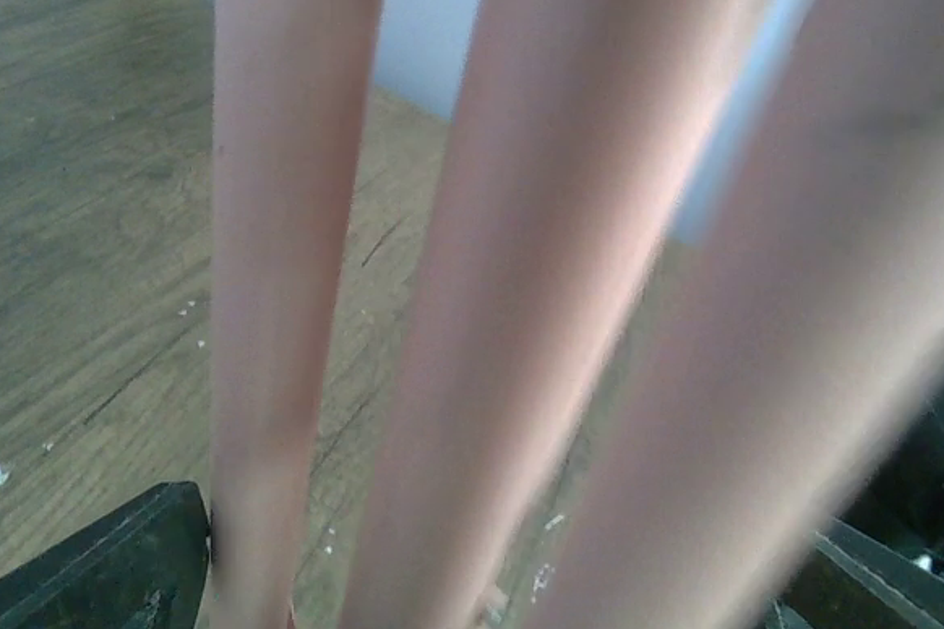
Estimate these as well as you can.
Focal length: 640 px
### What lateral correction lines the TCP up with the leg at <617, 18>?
Right by 1.0 cm

